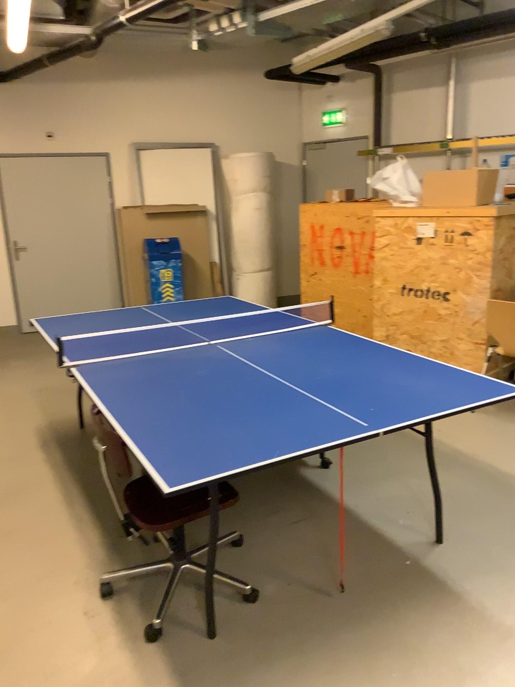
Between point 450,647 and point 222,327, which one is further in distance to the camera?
point 222,327

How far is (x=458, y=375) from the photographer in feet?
8.22

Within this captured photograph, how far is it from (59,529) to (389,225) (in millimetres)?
3285

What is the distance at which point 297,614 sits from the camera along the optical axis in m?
2.12

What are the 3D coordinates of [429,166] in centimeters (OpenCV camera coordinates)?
(132, -130, 436)

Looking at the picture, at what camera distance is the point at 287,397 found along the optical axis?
2.28 metres

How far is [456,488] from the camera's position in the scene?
299cm

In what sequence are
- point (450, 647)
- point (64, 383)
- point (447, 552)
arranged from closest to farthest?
point (450, 647) < point (447, 552) < point (64, 383)

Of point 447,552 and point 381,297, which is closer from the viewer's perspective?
point 447,552

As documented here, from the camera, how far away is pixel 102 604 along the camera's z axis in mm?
2232

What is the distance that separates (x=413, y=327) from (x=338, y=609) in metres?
2.85

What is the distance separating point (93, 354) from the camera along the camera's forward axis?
9.16 ft

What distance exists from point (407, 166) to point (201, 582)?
3.47m

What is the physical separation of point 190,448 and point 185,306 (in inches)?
90.6

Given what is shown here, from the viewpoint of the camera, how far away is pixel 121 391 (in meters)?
2.35

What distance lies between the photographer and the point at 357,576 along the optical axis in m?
2.31

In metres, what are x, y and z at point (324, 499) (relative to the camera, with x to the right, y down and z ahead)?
(0.35, 0.84, 2.94)

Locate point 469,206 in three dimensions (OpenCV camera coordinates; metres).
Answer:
(1.53, -0.93, 4.09)

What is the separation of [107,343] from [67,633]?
1355 mm

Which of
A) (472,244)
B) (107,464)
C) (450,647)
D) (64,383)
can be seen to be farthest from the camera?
(64,383)

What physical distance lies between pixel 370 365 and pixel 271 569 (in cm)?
100

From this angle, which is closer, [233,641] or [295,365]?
[233,641]

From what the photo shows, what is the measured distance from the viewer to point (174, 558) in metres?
2.31
